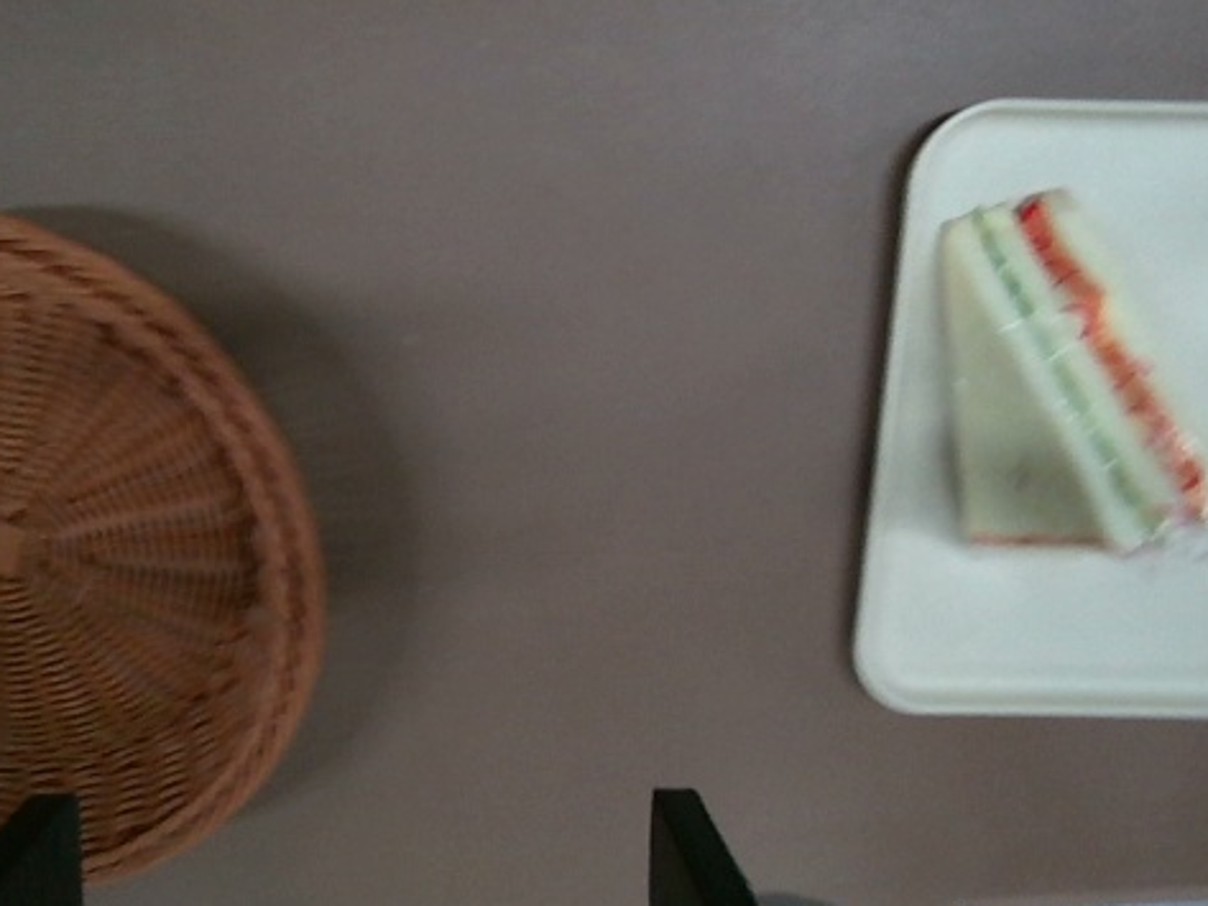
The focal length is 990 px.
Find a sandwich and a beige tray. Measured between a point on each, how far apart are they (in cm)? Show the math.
Sandwich: at (1076, 381), depth ≈ 35.0 cm
Beige tray: at (1114, 646), depth ≈ 44.0 cm
Gap in the image plane ≈ 13.5 cm
Depth gap = 44.0 - 35.0 = 9.0 cm
Total distance = sqrt(gap in the image plane^2 + depth gap^2) = sqrt(13.5^2 + 9.0^2) = 16.2 cm
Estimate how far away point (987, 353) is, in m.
0.394
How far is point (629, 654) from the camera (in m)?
0.446
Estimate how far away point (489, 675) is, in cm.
44.9
